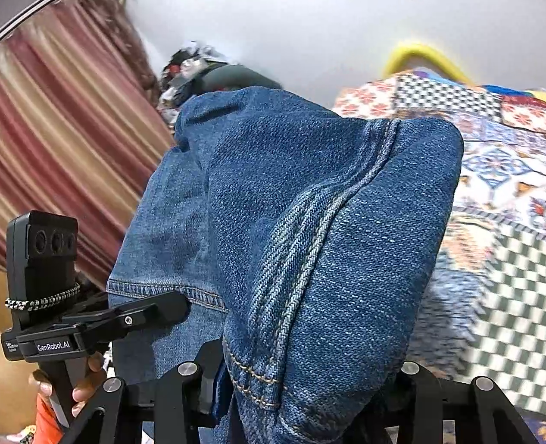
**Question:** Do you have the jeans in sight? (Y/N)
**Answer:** Y.

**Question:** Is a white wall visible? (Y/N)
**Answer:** Y.

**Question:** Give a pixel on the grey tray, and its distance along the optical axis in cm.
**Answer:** No grey tray visible.

